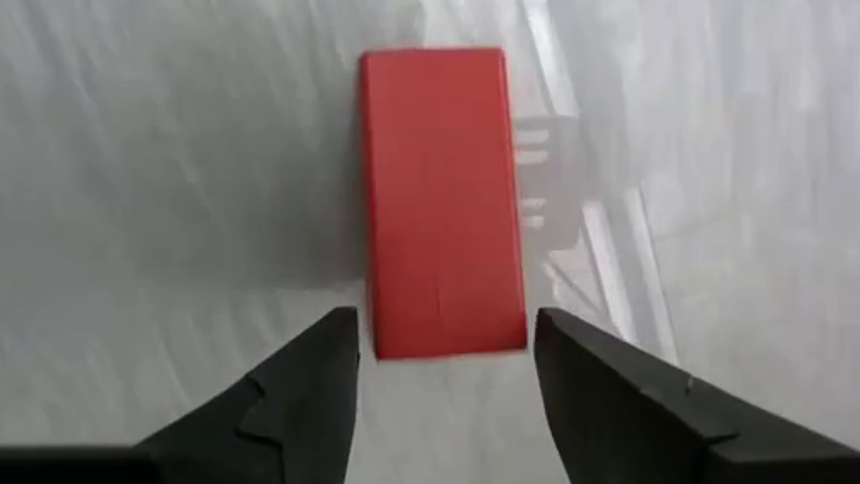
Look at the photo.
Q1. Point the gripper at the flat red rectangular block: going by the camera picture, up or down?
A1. up

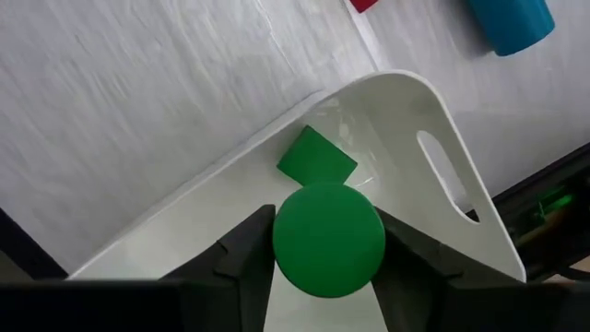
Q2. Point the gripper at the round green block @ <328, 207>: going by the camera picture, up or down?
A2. up

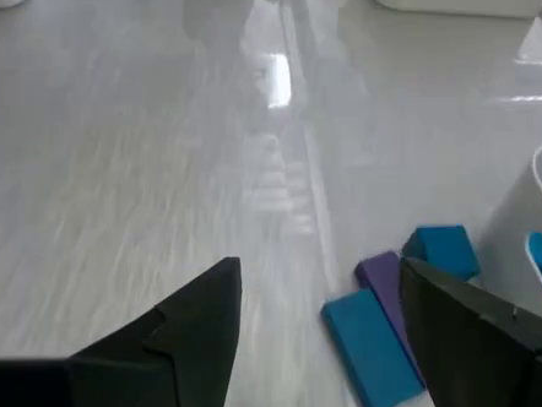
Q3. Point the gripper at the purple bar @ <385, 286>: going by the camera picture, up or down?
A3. down

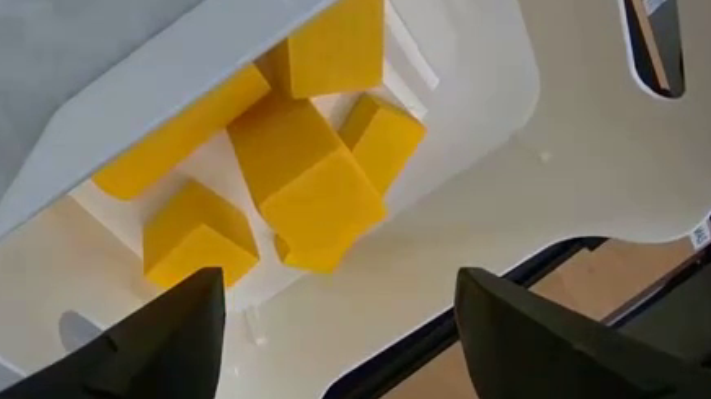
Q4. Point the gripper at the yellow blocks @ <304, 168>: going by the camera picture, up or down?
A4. up

